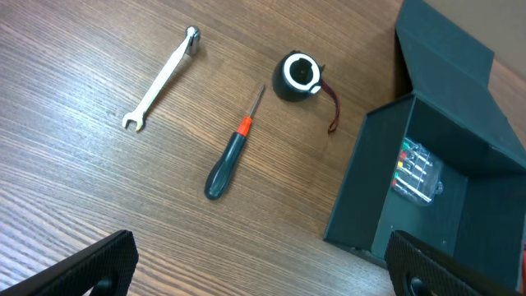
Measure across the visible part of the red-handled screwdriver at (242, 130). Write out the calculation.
Physical size ≈ 14.9 cm
Endpoints: (209, 198), (265, 86)
Apparent size = √((265 − 209)² + (198 − 86)²) = 125 px
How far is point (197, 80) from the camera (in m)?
0.305
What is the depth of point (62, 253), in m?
0.240
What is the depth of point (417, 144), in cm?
36.6
